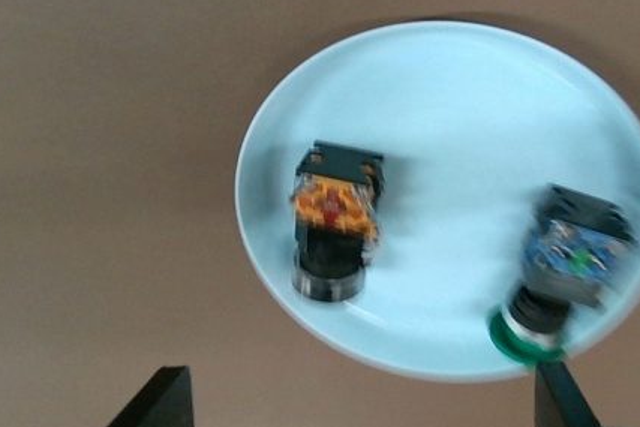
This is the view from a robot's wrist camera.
Is the orange switch near (336, 217) more than 5 cm in width? Return a boolean.

false

How far does the camera sit from the orange switch near (336, 217)? No need to be exact.

approx. 24 cm

need distance the light blue plate near (453, 194) to the green-capped switch near (564, 267)
No need to be exact.

approx. 6 cm

